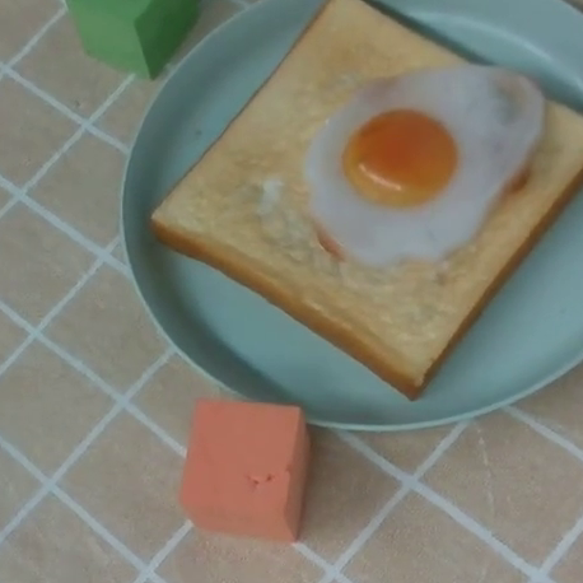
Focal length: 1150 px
From the camera's view, which side of the toast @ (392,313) should you push, left or right, to slide it away from the orange-red block @ (251,441)? -> Left.
Would a person facing the camera see the orange-red block @ (251,441) to the right of the toast? -> Yes.
Going from the bottom of the image toward the top, which do you get to later: the toast or the orange-red block @ (251,441)? -> The toast.
A curtain is lowered over the photo from its top edge. Which of the orange-red block @ (251,441) or the toast gets covered first? -> The toast.
